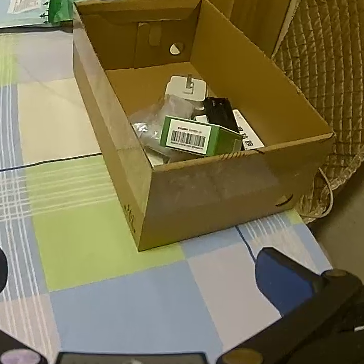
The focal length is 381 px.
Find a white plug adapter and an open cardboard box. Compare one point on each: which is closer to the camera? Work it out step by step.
White plug adapter: at (187, 88), depth ≈ 54.4 cm
Open cardboard box: at (243, 184), depth ≈ 36.0 cm
Depths: 36.0 < 54.4
Closer to the camera: open cardboard box
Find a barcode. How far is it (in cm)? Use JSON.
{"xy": [200, 137], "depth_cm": 34.5}
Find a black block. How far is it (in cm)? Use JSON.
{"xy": [224, 112], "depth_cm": 51.0}
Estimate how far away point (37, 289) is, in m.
0.35
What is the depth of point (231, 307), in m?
0.35
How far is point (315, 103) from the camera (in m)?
0.85
